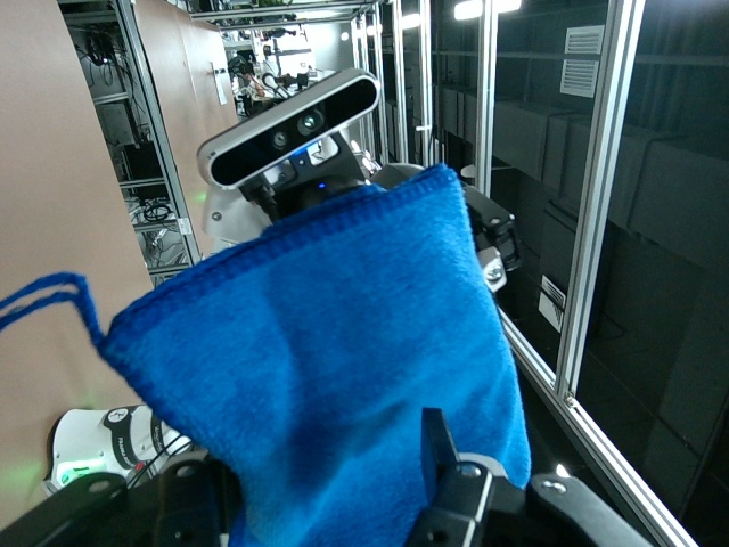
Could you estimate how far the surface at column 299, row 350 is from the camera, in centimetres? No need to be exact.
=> roughly 12 cm
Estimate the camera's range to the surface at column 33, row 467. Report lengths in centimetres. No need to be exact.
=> roughly 78 cm
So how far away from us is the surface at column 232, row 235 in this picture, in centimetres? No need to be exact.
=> roughly 27 cm
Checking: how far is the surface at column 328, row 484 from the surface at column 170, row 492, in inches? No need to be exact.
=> roughly 2 in
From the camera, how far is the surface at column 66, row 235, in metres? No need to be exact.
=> roughly 0.98 m
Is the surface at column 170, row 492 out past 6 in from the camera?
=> no
